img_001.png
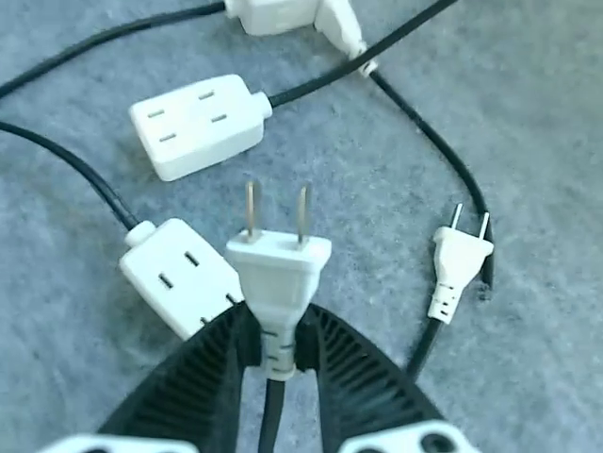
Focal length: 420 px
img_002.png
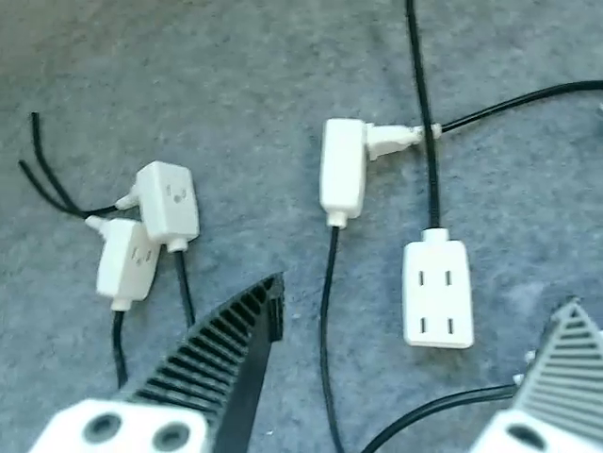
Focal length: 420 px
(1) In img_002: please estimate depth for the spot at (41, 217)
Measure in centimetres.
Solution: About 38 cm
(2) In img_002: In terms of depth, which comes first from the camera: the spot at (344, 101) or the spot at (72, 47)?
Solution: The spot at (344, 101)
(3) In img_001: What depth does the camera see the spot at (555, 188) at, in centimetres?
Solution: About 21 cm
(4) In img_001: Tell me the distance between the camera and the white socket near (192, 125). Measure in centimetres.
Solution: About 17 cm
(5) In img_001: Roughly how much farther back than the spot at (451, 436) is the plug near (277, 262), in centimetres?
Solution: About 3 cm
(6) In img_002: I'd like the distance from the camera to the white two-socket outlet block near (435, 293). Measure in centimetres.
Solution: About 21 cm
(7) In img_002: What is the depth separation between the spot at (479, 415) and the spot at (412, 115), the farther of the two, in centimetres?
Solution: About 7 cm
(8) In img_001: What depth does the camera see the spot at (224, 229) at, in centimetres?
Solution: About 18 cm
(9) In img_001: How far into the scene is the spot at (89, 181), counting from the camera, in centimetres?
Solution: About 18 cm
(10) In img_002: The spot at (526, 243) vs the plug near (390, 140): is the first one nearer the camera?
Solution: Yes
